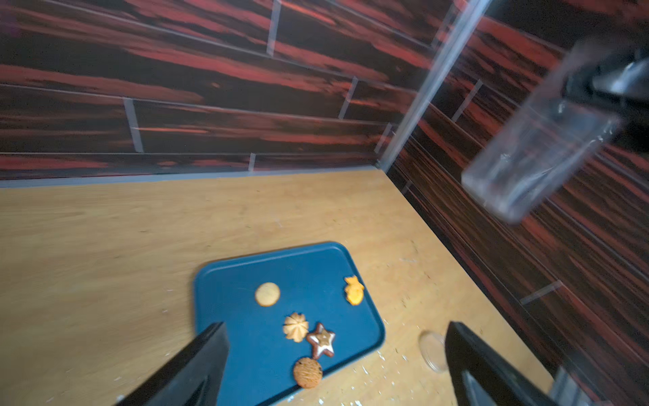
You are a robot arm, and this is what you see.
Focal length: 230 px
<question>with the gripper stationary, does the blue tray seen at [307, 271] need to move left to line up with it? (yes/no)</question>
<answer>No</answer>
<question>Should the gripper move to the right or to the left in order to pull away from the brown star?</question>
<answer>Right</answer>
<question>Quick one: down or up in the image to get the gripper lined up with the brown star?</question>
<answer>Down</answer>
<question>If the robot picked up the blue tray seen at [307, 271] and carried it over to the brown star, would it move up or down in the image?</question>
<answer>Down</answer>
